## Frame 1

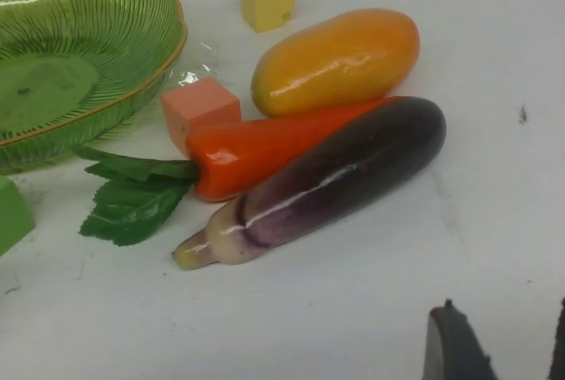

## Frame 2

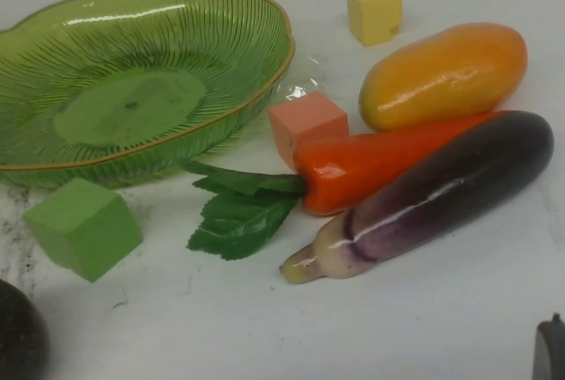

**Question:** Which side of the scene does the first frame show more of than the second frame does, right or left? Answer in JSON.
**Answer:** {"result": "right"}

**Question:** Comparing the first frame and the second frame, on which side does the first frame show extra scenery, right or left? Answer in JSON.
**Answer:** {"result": "right"}

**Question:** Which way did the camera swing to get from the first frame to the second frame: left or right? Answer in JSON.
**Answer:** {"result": "left"}

